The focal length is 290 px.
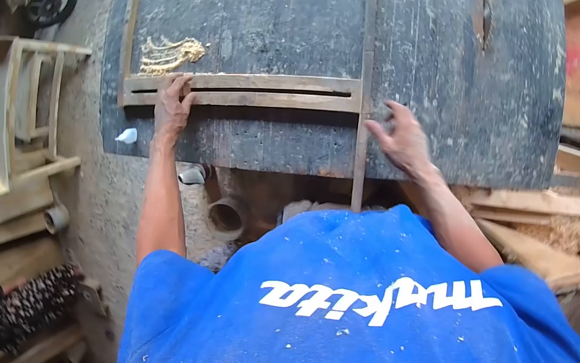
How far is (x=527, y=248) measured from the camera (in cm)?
90.7

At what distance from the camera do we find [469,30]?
0.496 meters

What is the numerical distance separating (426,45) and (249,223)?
1.179 metres

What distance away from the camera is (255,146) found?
25.30 inches

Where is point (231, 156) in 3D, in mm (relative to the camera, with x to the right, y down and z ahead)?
(-138, -56, 658)

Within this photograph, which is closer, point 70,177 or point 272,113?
point 272,113

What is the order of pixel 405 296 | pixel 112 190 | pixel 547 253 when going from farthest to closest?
pixel 112 190
pixel 547 253
pixel 405 296

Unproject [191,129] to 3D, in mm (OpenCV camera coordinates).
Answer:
(-242, -121, 660)

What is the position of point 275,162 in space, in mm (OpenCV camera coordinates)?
(-34, -43, 650)

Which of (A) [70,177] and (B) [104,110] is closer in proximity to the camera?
(B) [104,110]

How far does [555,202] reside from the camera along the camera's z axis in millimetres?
897

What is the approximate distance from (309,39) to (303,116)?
0.172 metres

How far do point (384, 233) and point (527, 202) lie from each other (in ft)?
4.060

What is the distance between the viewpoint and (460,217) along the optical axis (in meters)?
0.397

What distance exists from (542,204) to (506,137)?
0.801 metres

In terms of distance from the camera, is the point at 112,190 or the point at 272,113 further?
the point at 112,190

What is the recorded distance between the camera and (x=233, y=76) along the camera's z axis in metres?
0.592

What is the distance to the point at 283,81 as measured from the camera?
0.579 meters

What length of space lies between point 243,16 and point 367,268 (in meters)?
0.571

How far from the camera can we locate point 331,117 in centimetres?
60.5

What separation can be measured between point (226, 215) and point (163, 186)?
3.187 ft

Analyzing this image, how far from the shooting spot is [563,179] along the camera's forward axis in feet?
1.871

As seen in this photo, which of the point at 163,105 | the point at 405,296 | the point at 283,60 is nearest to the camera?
the point at 405,296
